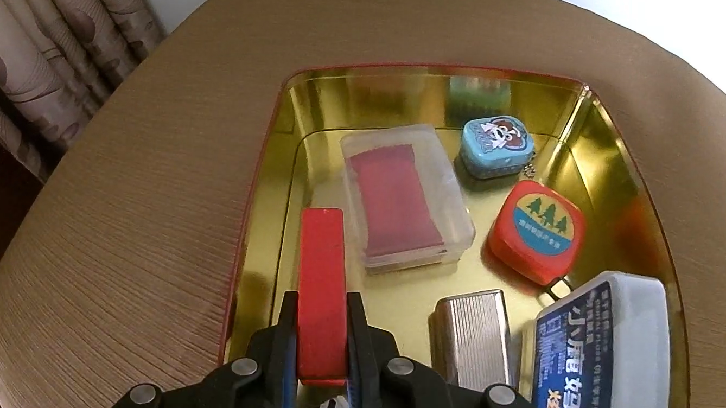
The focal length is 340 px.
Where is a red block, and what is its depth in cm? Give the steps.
Pixel: (320, 263)
Endpoints: (298, 296), (345, 296)
Size in pixels = 345 - 298 = 47 px
Actual size: about 1.5 cm
Distance from the camera = focal length * actual size / size in pixels = 340 * 1.5 / 47 = 10.9 cm
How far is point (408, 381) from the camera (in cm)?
6.9
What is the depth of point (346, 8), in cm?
31.2
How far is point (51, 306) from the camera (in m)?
0.176
